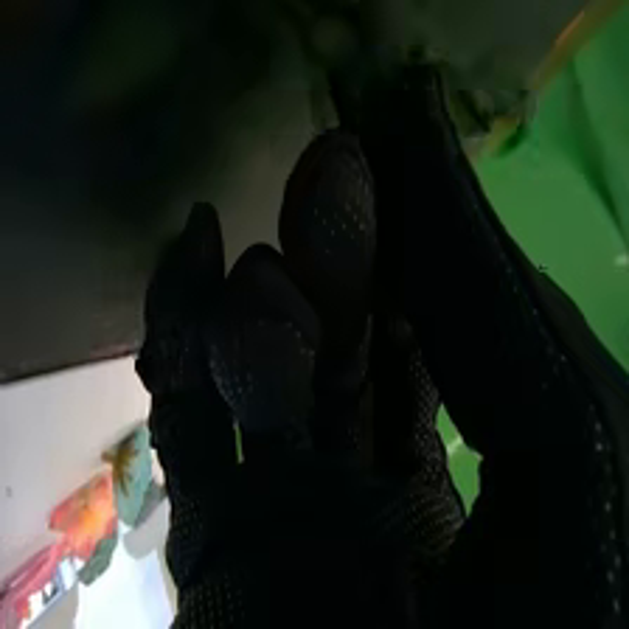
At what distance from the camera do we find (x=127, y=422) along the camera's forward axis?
0.659 ft

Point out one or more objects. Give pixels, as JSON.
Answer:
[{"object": "blurred green sprig", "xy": [498, 105]}]

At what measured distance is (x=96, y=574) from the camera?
33.0 centimetres
